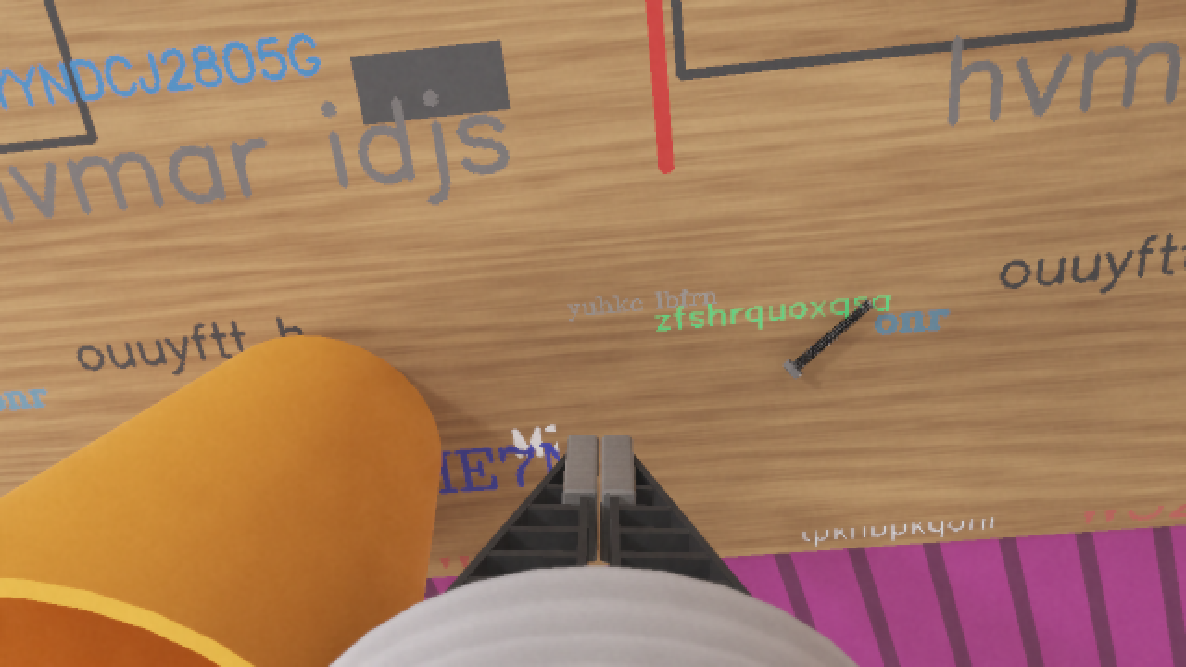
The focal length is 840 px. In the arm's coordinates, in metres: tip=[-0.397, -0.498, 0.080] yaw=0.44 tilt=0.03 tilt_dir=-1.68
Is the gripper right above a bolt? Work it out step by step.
Bolt: pixel (827, 339)
Where the gripper would land: (603, 384)
Error right in the picture ≈ 0.053 m
Error up in the picture ≈ 0.015 m
Picture right, in the arm's axes = (cos(yaw), sin(yaw)) = (cos(0.44), sin(0.44)) = (0.905, 0.426)
Picture up, in the arm's axes = (-sin(yaw), cos(yaw)) = (-0.426, 0.905)
Move = error right × picture right + error up × picture up = 0.053 × (0.905, 0.426) + 0.015 × (-0.426, 0.905) = (0.042, 0.036) m
Target = tip + move = (-0.397, -0.498) + (0.042, 0.036) = (-0.355, -0.462) m
Length of the move = √(0.042² + 0.036²) = 0.055 m
Lined up (within 0.02 m)? 0.055 ≥ 0.02, so no
